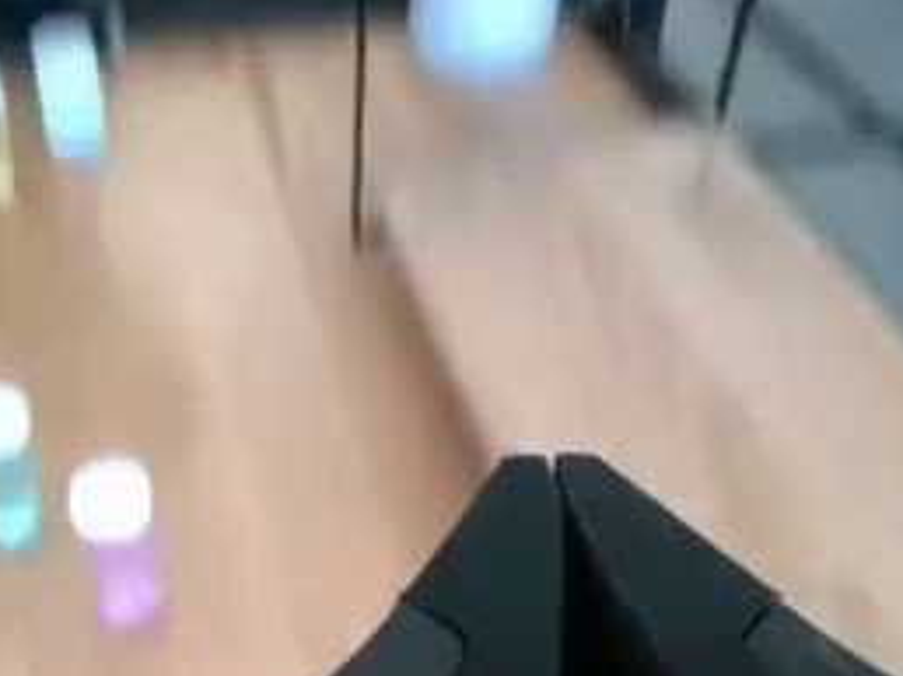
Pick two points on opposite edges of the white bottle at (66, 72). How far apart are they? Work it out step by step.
True size: about 7.7 cm
Edge pixels: (58, 20), (82, 162)
Size in pixels = sqrt((82 - 58)^2 + (162 - 20)^2) = 144 px
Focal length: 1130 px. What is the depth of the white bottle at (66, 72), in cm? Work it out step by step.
Distance from the camera = focal length * true size / size in pixels = 1130 * 7.7 / 144 = 60.4 cm
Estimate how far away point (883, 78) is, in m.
2.593
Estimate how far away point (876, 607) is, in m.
0.372
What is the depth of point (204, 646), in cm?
40.1
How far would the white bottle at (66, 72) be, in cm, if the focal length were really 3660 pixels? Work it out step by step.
Distance from the camera = focal length * true size / size in pixels = 3660 * 7.7 / 144 = 195.7 cm
